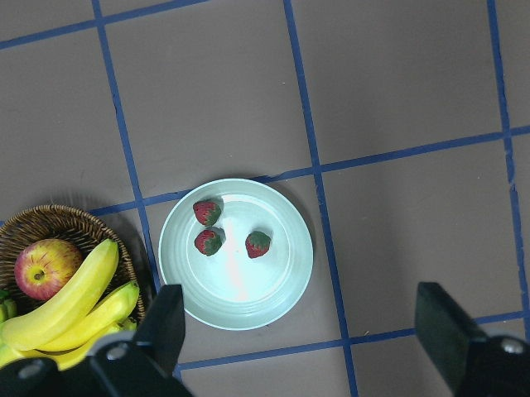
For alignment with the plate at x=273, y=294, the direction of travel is left.
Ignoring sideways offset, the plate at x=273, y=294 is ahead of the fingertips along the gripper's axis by 32.5 centimeters.
